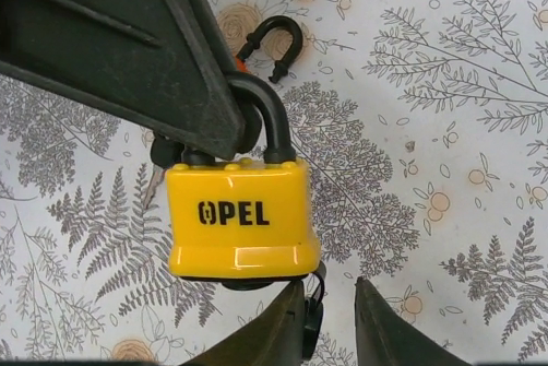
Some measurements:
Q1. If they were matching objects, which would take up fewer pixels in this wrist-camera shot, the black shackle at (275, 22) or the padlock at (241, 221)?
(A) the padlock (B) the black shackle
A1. (B)

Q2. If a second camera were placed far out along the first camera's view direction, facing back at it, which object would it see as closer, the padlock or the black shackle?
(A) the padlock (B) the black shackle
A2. (B)

